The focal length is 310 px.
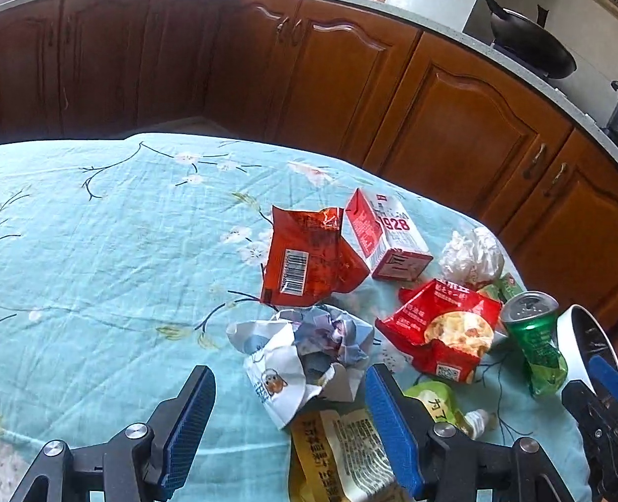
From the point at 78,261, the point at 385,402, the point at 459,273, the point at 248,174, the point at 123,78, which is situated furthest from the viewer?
the point at 123,78

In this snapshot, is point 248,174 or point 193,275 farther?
point 248,174

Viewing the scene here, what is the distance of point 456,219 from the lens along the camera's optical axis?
410 millimetres

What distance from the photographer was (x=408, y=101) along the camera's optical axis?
2.657ft

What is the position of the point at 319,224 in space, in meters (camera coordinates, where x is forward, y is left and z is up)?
(0.209, -0.007, 0.017)

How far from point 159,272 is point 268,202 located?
131mm

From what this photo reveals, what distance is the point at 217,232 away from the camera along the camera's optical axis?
25.4 centimetres

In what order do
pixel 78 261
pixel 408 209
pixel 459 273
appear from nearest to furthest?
1. pixel 78 261
2. pixel 459 273
3. pixel 408 209

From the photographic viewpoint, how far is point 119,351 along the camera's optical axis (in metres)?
0.161

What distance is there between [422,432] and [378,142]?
96.7 centimetres

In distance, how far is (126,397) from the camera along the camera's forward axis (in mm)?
144

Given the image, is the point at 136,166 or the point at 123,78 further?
the point at 123,78

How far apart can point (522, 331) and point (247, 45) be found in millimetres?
1369

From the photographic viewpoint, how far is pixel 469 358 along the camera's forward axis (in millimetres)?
181

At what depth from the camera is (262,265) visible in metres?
0.243

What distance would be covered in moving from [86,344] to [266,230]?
174mm

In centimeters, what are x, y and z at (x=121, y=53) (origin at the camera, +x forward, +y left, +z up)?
(93.6, 75.4, 86.0)

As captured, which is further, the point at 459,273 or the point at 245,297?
the point at 459,273

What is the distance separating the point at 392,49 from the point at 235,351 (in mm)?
926

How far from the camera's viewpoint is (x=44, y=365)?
0.133 meters

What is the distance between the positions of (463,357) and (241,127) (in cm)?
138.7

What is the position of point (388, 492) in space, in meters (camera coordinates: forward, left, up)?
(0.126, -0.046, -0.127)

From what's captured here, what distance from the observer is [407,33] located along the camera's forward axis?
0.706m
